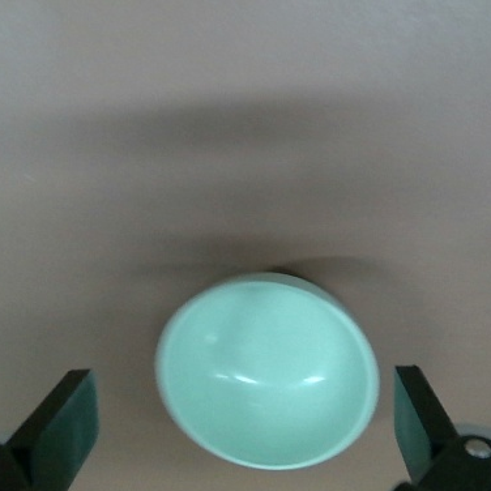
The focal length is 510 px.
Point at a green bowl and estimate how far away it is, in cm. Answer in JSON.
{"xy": [267, 370], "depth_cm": 35.8}
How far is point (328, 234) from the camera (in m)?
0.33
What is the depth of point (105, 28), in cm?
31.1
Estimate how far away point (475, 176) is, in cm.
30.9
